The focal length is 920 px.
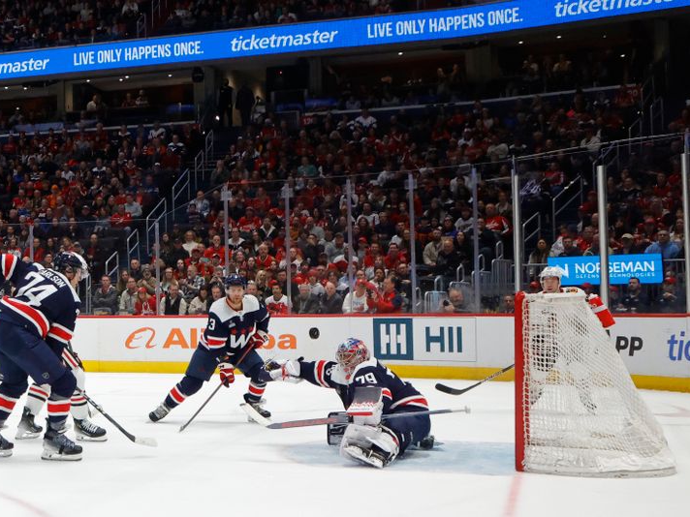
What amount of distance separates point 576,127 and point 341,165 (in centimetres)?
391

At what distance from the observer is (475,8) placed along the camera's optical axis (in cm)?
1636

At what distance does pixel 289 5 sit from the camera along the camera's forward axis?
18.1 metres

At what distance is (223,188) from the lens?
10843 millimetres

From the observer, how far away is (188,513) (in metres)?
3.98

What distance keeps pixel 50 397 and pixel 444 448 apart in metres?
2.35

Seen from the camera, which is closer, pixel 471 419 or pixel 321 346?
pixel 471 419

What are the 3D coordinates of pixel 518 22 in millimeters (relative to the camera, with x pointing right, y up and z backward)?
(2994, 4063, -15822)

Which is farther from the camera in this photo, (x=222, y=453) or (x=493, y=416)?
(x=493, y=416)

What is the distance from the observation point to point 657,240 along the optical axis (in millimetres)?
8381

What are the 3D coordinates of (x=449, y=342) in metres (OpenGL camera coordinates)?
(1.12, -0.90, -9.89)

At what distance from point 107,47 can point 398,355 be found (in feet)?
37.8

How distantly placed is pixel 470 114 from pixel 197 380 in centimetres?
1048

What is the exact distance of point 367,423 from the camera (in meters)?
4.98

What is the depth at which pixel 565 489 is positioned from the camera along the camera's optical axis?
437 centimetres

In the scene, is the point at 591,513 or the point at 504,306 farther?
the point at 504,306

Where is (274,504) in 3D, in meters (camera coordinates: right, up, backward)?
(-0.32, -1.11, -4.12)

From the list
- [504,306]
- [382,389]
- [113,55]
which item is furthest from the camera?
[113,55]

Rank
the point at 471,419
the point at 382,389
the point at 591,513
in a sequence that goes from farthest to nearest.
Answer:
the point at 471,419, the point at 382,389, the point at 591,513

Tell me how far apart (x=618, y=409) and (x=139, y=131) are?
51.8ft

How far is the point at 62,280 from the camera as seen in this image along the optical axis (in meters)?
5.39

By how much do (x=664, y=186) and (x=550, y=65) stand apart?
9404mm

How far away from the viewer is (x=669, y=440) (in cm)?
588
